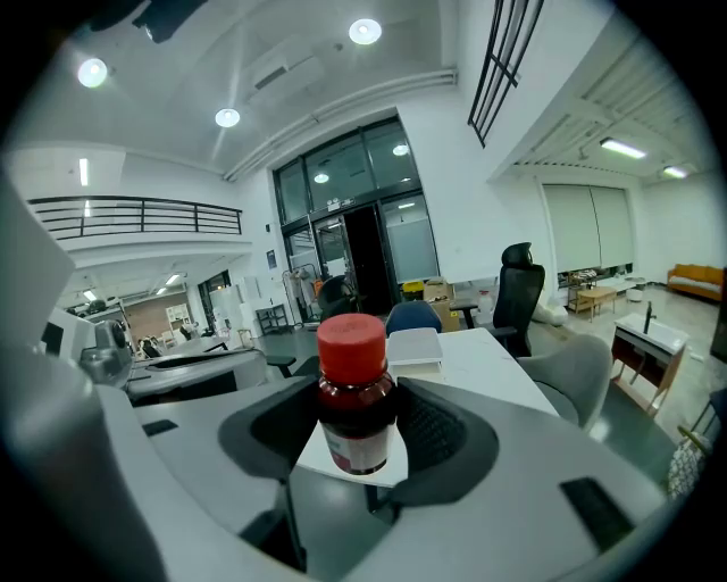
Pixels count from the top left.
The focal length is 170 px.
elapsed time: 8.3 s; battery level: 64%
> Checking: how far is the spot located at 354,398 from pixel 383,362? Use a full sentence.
The estimated distance from pixel 383,362 to the spot located at 354,398 is 0.03 metres.
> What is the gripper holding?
It is holding a dark bottle with a red cap between its fingers.
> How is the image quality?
The image is brightly lit with strong fisheye distortion and dark corners.
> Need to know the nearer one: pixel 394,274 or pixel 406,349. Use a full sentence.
Measured from the camera, the closer of pixel 394,274 and pixel 406,349 is pixel 406,349.
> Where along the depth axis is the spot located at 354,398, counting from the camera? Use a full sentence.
Seen from the camera, the spot located at 354,398 lies at a depth of 0.10 metres.
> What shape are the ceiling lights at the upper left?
Round
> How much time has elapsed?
8.3 s
